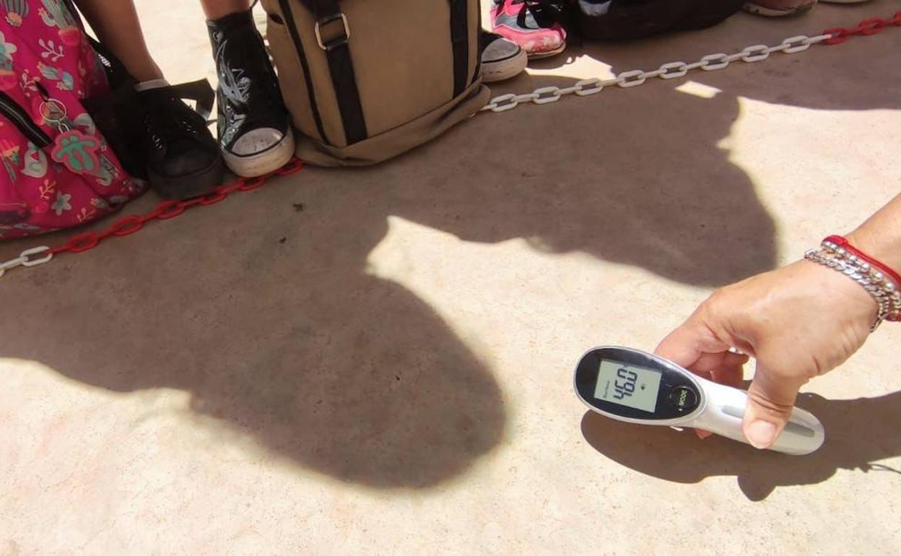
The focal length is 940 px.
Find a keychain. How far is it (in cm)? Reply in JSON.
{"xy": [70, 141], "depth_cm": 106.2}
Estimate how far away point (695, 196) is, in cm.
111.0
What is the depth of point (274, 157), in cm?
116.9
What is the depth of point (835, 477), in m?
0.855
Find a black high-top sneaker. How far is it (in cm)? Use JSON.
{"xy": [247, 98], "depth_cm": 118.4}
